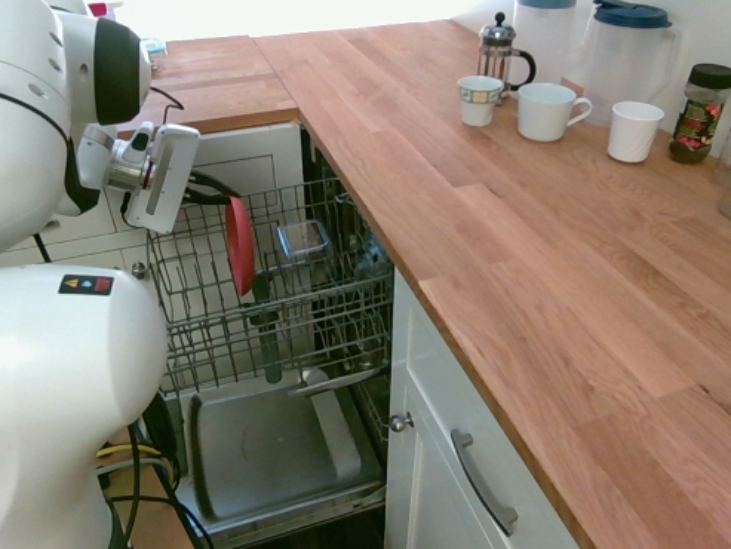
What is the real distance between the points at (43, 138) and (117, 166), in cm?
26.4
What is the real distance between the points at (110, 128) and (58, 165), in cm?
16.1
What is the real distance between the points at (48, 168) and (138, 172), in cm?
22.5
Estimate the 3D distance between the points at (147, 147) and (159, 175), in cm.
6.0
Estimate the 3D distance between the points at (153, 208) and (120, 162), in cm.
10.5
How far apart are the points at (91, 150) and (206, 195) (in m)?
0.233
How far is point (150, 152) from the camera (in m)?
1.000
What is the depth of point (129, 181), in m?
0.995
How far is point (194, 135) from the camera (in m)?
1.022
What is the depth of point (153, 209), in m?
1.046
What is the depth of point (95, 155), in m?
0.887
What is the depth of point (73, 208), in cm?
87.2
